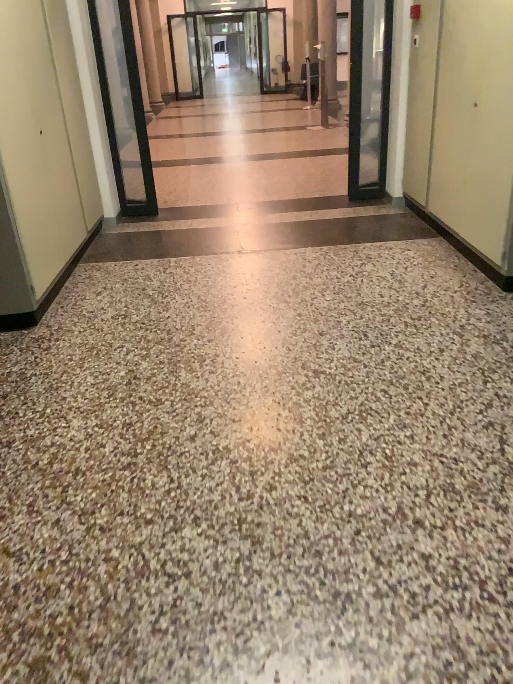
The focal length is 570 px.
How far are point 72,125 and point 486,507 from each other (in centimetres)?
372

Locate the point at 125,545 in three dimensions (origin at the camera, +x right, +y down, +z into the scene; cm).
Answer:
(-40, 65, 176)

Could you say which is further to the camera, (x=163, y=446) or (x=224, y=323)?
(x=224, y=323)

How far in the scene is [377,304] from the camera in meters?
3.22

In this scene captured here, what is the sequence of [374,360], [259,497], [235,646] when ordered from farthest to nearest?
[374,360] → [259,497] → [235,646]

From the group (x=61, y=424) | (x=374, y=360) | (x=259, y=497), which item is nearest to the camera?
(x=259, y=497)

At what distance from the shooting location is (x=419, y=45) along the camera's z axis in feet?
13.6

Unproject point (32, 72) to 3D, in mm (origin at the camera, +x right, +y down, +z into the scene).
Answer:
(-1273, -1496, 3238)

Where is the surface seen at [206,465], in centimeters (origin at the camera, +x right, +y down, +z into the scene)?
(-18, 48, 208)

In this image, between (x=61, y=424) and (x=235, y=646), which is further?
(x=61, y=424)

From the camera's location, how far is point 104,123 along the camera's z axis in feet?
16.0

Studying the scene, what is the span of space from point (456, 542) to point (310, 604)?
0.49 meters

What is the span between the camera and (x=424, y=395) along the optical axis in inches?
94.0

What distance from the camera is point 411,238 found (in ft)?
13.9

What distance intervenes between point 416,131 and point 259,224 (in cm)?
141

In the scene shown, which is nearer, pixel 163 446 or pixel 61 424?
pixel 163 446

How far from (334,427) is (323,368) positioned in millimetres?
446

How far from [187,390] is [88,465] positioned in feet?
1.90

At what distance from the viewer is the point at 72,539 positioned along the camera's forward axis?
1.79 meters

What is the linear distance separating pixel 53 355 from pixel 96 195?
220 cm

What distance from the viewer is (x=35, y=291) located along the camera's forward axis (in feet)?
10.4

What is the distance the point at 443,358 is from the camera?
2.64 m

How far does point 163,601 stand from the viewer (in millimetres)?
1571
